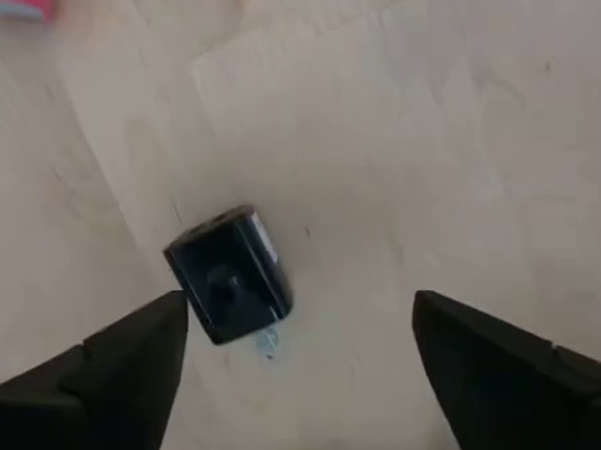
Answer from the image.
* **left or right from the fingertips to the small black cube at pixel (229, 274):** left
* **gripper advance needed to reach the small black cube at pixel (229, 274) (millimetres):** 36
